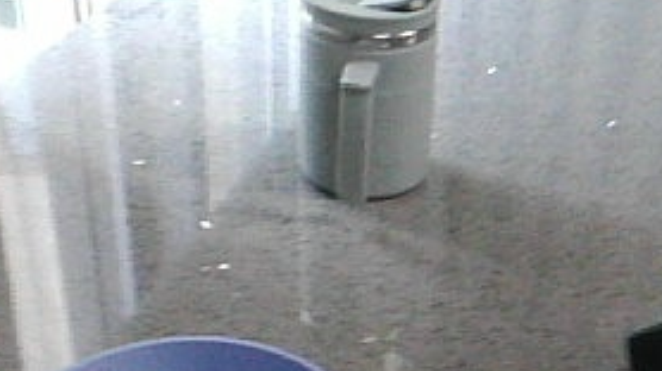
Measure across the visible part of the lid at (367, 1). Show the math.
Actual size ≈ 8.0 cm
Edges: (303, 1), (436, 1)
Apparent size = 436 - 303 = 133 px
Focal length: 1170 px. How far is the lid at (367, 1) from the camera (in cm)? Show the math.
Depth = focal length × actual size / apparent size = 1170 × 8.0 / 133 = 70.4 cm
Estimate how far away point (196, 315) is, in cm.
64.2
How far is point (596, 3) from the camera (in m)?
1.078
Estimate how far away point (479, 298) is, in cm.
67.7
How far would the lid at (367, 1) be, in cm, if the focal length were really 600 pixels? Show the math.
Depth = focal length × actual size / apparent size = 600 × 8.0 / 133 = 36.1 cm
